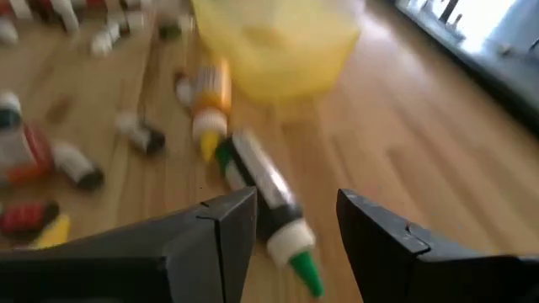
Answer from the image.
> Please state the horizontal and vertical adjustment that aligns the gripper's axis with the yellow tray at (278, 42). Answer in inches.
Left by 0.3 in; up by 2.5 in
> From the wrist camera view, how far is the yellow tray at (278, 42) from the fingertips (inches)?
About 7.1 in
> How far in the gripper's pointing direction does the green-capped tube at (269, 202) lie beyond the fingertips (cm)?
About 4.9 cm
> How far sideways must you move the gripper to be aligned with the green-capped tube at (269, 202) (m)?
Left by 0.014 m
